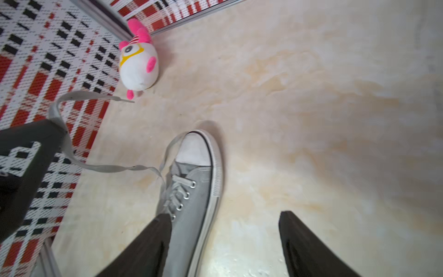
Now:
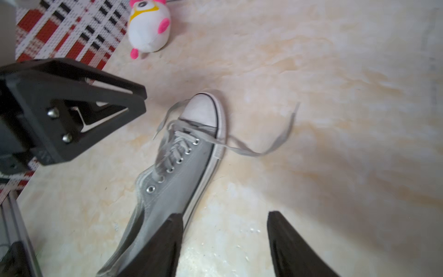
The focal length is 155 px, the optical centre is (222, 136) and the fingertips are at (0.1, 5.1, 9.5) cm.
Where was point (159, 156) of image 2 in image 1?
[159, 206]
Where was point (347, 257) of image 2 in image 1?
out of view
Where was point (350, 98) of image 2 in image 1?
[343, 115]
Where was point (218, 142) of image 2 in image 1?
[215, 180]
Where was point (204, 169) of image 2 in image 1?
[205, 211]
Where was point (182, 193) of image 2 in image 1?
[187, 240]
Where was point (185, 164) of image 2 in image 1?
[186, 210]
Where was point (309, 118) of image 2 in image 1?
[302, 142]
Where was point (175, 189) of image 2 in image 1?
[179, 238]
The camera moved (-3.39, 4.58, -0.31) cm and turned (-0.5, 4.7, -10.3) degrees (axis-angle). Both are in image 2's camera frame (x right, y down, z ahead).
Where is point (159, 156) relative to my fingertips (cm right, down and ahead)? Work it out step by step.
Match in image 1: (159, 206)
Lens distortion: small, but non-square pixels can throw off triangulation
Depth by eye ~ 21.4 cm
Right of the camera = (x - centre x) * depth / focal length = (159 - 222) * 21.4 / 155 = -8.7 cm
Down from the camera = (y - centre y) * depth / focal length = (156 - 136) * 21.4 / 155 = 2.8 cm
Offset = (right, down, depth) - fingertips = (-8.7, 2.8, 21.4) - (0.1, 5.1, 9.5) = (-8.8, -2.3, 11.9) cm
Would the fingertips close on that exact spot? no
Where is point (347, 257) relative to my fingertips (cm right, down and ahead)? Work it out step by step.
Match in image 1: out of view, so can't triangulate
Depth by eye ~ 15.3 cm
Right of the camera ~ 12.3 cm
Down from the camera ~ 11.2 cm
Offset = (right, down, depth) - fingertips = (12.3, 11.2, 15.3) - (0.1, 5.1, 9.5) = (12.2, 6.1, 5.8) cm
Would the fingertips close on that exact spot? no
